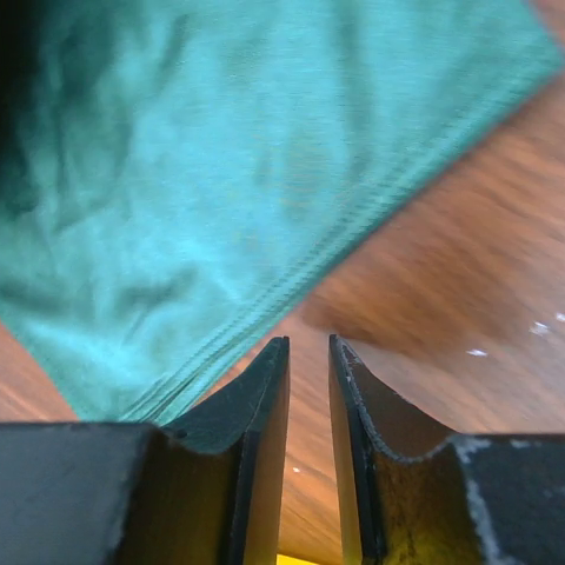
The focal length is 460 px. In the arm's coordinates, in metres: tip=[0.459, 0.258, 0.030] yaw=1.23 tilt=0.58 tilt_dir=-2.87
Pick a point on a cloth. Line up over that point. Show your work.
Cloth: at (175, 164)
Going straight down, the gripper lands at: (321, 326)
Error right in the image: about -0.052 m
Error up in the image: about 0.053 m
Image right, in the arm's axes = (cos(yaw), sin(yaw)) = (cos(1.23), sin(1.23)) = (0.334, 0.942)
Image up, in the arm's axes = (-sin(yaw), cos(yaw)) = (-0.942, 0.334)
Move = error right * image right + error up * image up = -0.052 * (0.334, 0.942) + 0.053 * (-0.942, 0.334) = (-0.067, -0.031) m
New position = tip + move = (0.459, 0.258) + (-0.067, -0.031) = (0.392, 0.227) m
Length of the move = sqrt((-0.067)^2 + (-0.031)^2) = 0.074 m
Lined up already (within 0.02 m)? 0.074 >= 0.02, so no
